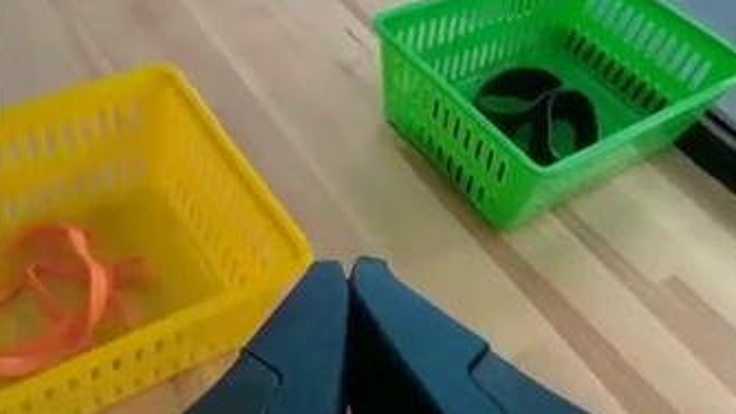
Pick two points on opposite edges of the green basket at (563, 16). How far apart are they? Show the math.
Real span ≈ 15.2 cm
Edges: (410, 141), (669, 4)
Span in the image = √((669 − 410)² + (141 − 4)²) = 293 px
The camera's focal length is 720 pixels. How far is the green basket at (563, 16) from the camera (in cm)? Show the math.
Distance from the camera = focal length × real span / span in the image = 720 × 15.2 / 293 = 37.4 cm
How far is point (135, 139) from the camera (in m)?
0.30
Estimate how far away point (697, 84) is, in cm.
35.3
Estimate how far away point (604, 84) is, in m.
0.39
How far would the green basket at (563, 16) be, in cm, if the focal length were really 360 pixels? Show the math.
Distance from the camera = focal length × real span / span in the image = 360 × 15.2 / 293 = 18.7 cm
